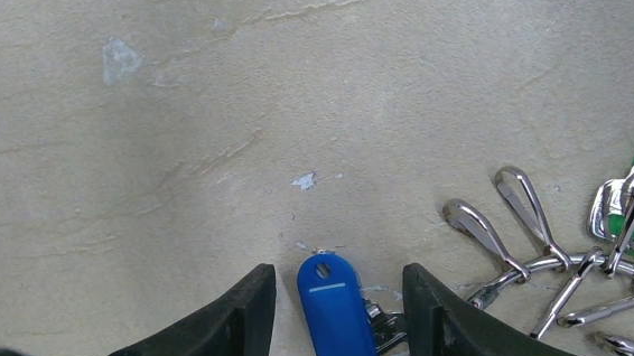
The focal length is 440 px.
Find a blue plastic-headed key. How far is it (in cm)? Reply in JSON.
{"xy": [328, 286], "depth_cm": 14.7}
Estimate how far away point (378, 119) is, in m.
0.150
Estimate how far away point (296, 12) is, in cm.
15.2
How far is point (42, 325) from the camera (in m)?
0.184
